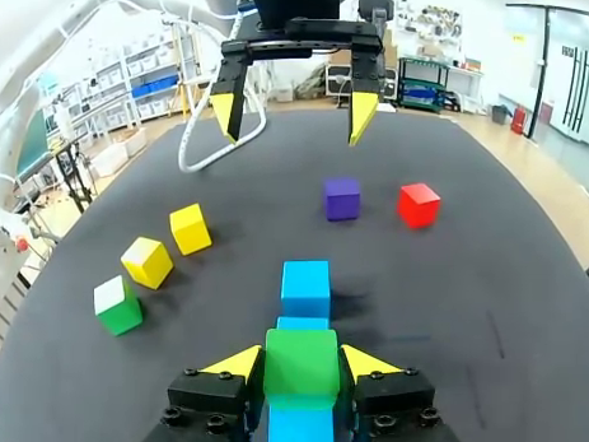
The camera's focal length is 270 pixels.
**Which sideways nudge to the yellow cube seen at (148, 264) is the risky one with the red cube seen at (420, 203) nearby, left or right from the camera's view?**
Right.

**Taking min over x of the image's centre point and the red cube seen at (420, 203), which would be picked, the centre or the object?**
The centre.

**Splitting the picture with one vertical line so the yellow cube seen at (148, 264) and the purple plastic cube seen at (344, 196) land on different sides, which side gets the purple plastic cube seen at (344, 196): left or right?**
Right.

**If the items were listed from top to bottom as they appear in the image, would the purple plastic cube seen at (344, 196) come before the yellow cube seen at (148, 264)?**
Yes.

